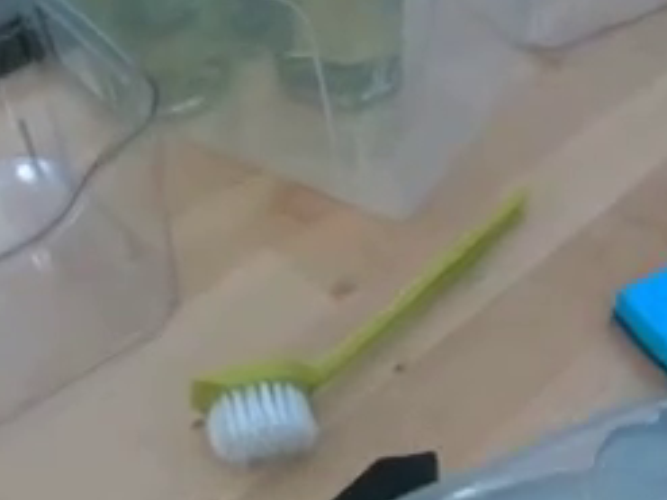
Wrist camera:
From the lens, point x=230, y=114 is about 0.449 meters away.
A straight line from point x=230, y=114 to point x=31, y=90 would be 0.140 meters long.
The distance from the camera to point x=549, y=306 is 0.393 meters.
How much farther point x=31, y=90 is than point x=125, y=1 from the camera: 0.102 meters.
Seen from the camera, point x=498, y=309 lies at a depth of 0.394 meters.
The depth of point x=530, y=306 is 0.394 meters.
